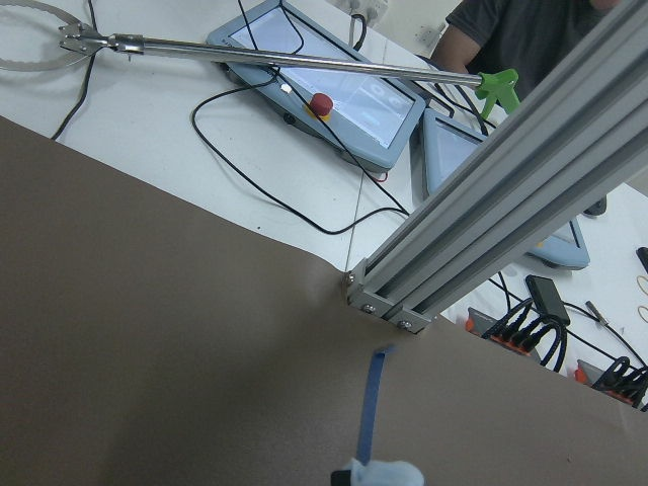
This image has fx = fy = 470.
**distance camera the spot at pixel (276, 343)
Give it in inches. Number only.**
12.3

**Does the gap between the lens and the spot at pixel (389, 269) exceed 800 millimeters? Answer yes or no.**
no

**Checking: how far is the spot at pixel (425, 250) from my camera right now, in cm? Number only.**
30.1

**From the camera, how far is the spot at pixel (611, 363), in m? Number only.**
0.641

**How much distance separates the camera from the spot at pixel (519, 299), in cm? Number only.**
61.3

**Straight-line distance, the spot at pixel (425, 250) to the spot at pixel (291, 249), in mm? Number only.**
109

